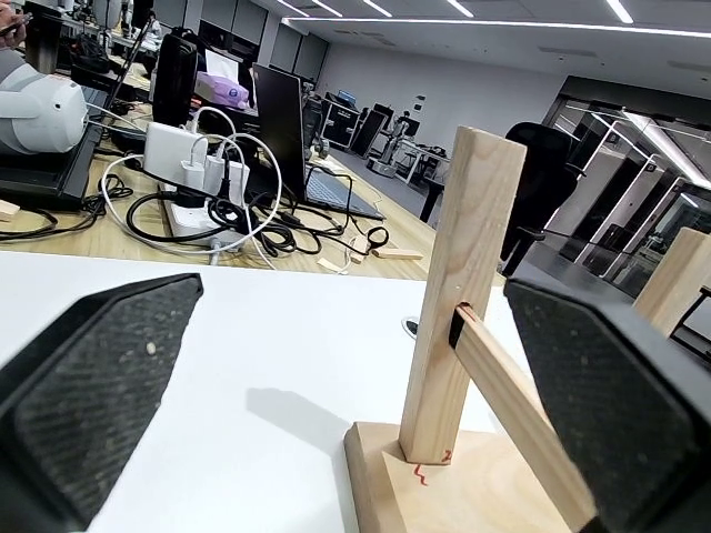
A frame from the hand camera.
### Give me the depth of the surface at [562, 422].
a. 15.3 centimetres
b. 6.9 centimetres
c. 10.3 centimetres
b

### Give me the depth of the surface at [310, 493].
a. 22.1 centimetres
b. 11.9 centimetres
a

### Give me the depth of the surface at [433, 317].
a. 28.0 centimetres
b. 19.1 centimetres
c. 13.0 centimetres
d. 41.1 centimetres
b

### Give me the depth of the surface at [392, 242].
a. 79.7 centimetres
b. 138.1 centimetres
a

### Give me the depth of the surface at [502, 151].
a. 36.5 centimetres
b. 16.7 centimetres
b

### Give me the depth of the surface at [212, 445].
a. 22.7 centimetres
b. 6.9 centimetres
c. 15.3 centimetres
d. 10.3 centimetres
a

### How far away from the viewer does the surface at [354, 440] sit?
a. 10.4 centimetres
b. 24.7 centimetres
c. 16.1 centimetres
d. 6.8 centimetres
b

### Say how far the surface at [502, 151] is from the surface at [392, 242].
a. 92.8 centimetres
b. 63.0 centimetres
b

